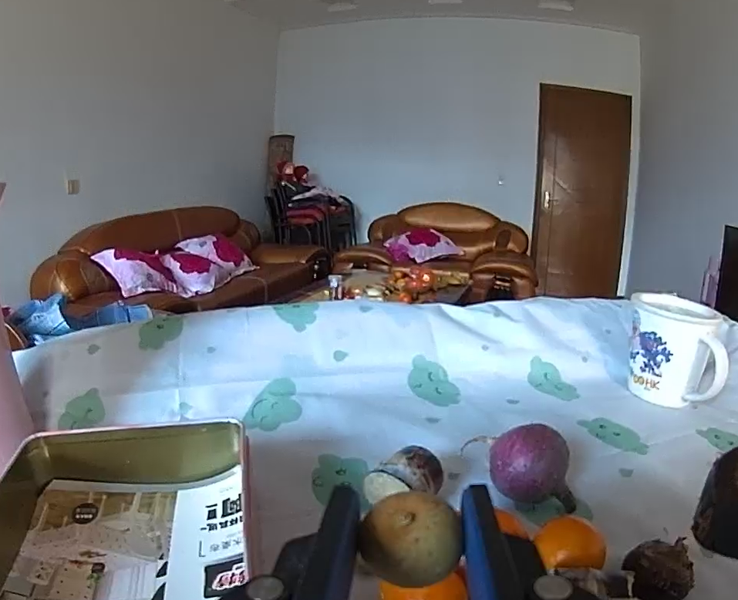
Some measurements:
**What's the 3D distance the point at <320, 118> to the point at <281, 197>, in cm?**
About 94 cm.

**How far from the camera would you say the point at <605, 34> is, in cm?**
About 361 cm.

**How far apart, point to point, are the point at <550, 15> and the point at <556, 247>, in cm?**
About 230 cm.

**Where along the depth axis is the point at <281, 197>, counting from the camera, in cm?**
About 430 cm.

